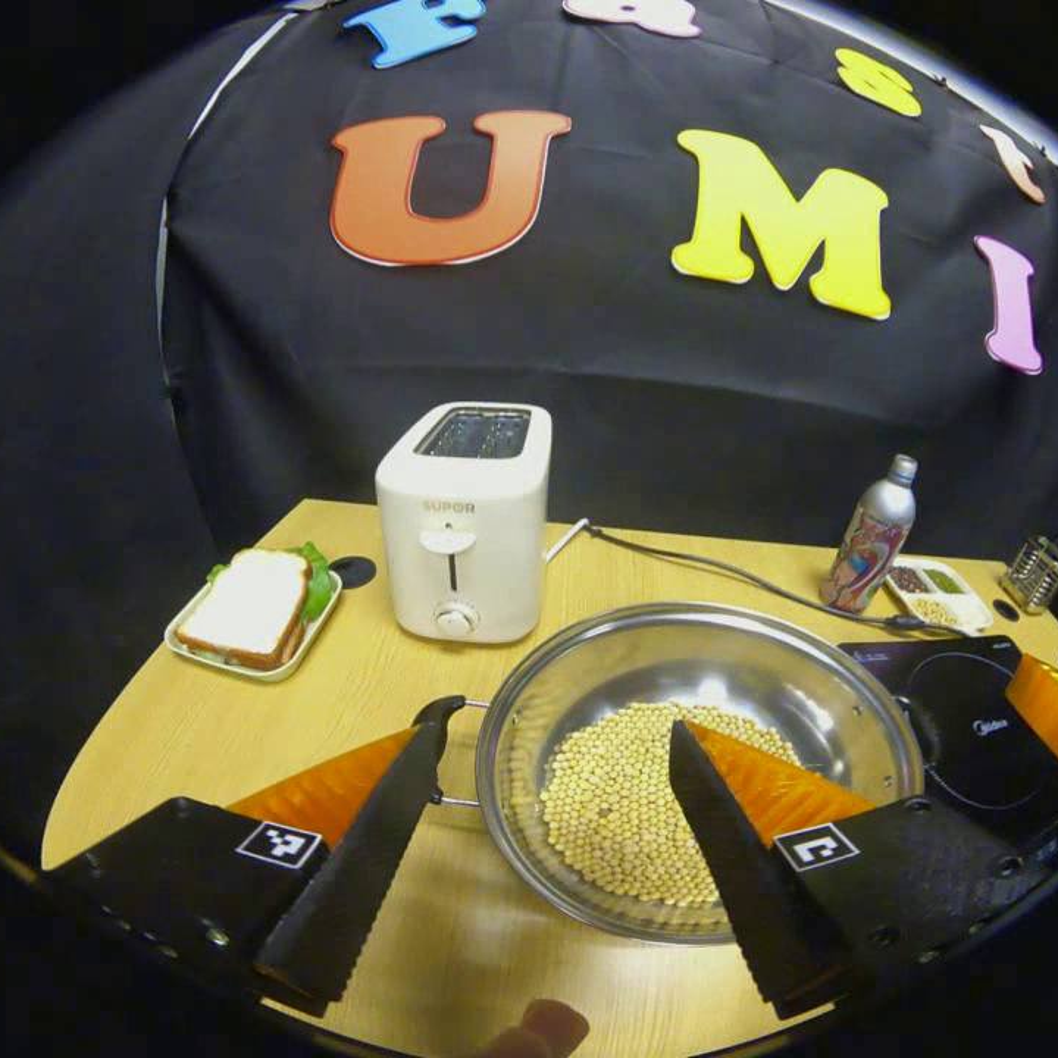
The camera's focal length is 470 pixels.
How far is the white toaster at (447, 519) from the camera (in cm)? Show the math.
Actual span ≈ 11.0 cm
Opposite edges: (380, 516), (544, 525)
Apparent span = √((544 - 380)² + (525 - 516)²) = 164 px
Distance = focal length · actual span / apparent span = 470 · 11.0 / 164 = 31.5 cm
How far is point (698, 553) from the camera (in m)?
0.490
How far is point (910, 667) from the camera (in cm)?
28.5
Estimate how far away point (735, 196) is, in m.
0.404
